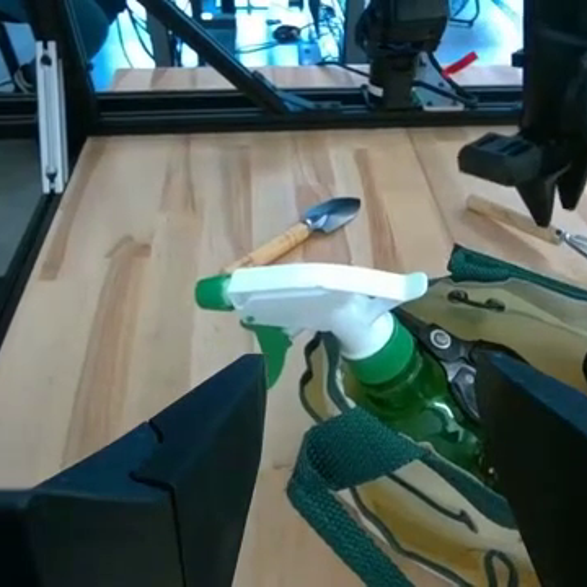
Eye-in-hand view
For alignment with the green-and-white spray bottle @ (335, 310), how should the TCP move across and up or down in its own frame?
Move the gripper 0.9 cm to the left and 2.5 cm down.
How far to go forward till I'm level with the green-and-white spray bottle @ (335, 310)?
It's 9.8 cm.
